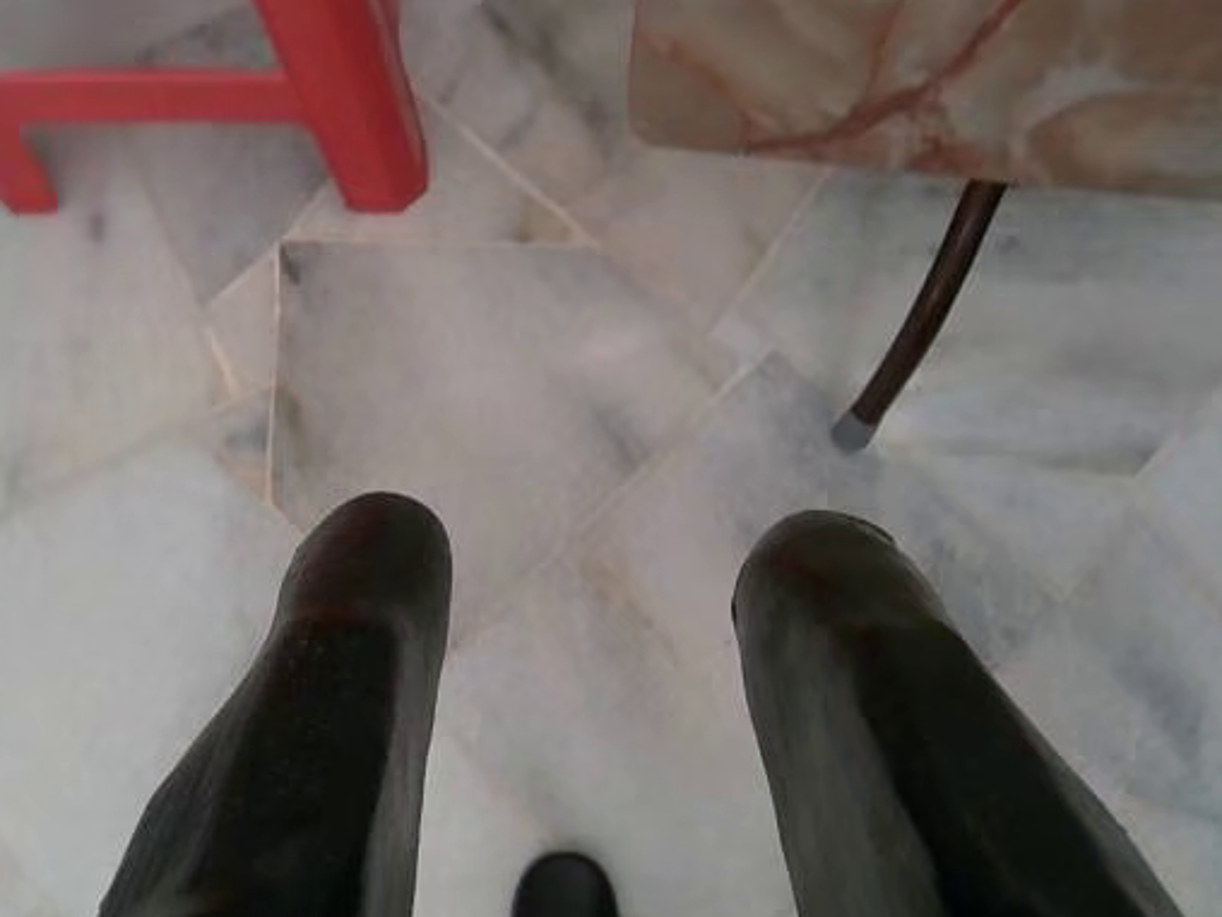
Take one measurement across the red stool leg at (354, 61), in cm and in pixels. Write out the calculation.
True span ≈ 7.2 cm
Opposite edges: (295, 87), (394, 45)
Apparent span = √((394 - 295)² + (87 - 45)²) = 108 px
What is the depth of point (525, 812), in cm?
64.8
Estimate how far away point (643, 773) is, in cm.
65.1
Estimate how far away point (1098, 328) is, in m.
0.73
